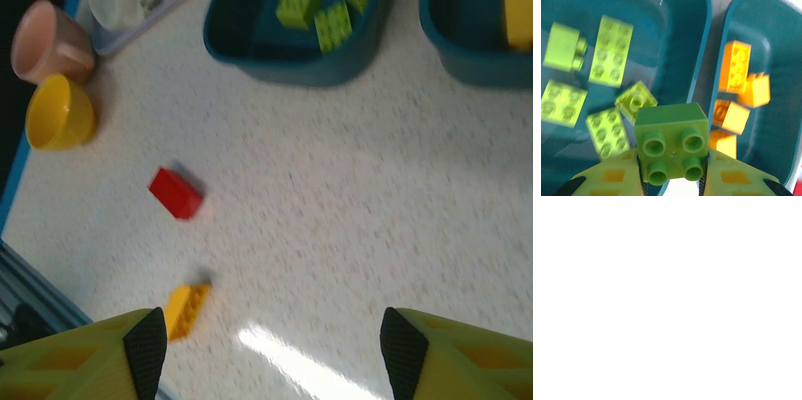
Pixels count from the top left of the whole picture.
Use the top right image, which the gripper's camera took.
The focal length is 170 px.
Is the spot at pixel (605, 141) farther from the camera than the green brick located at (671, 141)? yes
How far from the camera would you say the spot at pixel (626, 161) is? Along the camera's viewing axis, the spot at pixel (626, 161) is 7.5 centimeters out.
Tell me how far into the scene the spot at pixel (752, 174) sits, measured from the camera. The camera is separated from the spot at pixel (752, 174) by 6.4 centimeters.
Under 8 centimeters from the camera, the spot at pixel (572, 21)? no
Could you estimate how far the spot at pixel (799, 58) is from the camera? Relative to the camera, the spot at pixel (799, 58) sits at a depth of 23.9 centimeters.
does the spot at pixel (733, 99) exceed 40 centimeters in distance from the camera no
